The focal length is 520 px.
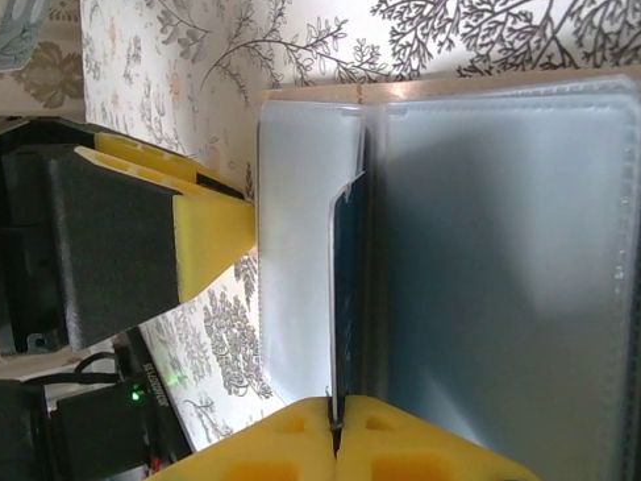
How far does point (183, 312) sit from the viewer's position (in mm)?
304

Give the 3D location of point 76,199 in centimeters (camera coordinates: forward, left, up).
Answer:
(14.4, 6.8, 1.1)

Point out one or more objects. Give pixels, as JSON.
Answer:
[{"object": "clear sleeve", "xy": [510, 294]}]

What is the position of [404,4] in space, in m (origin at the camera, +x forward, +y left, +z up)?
(0.115, -0.019, 0.054)

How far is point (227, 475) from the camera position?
0.07 meters

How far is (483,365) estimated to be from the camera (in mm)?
100

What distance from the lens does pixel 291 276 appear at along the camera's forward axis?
0.525ft

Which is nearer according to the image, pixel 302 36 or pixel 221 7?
pixel 302 36

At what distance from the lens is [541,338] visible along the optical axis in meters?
0.09

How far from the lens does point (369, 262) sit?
0.13 meters

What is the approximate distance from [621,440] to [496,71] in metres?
0.07

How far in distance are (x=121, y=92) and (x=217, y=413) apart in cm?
22.8

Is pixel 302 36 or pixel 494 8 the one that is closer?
pixel 494 8

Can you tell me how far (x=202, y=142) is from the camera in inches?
9.33

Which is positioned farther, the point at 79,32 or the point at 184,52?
the point at 79,32

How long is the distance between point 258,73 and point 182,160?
4.7cm

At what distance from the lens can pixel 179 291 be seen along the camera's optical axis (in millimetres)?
161

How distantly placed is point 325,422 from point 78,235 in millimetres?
101
